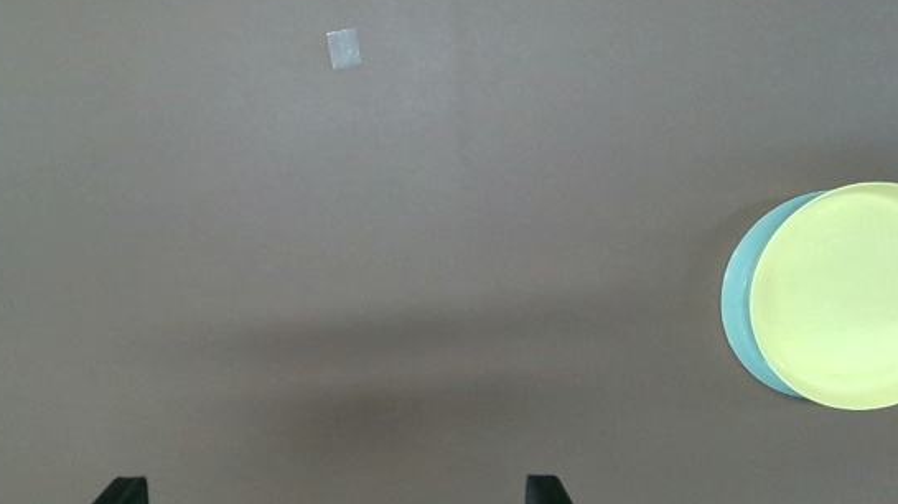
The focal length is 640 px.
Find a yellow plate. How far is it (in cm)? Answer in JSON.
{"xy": [824, 287], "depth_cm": 52.5}
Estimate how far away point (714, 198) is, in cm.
53.7
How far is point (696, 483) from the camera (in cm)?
56.9
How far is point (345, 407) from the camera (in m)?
0.569
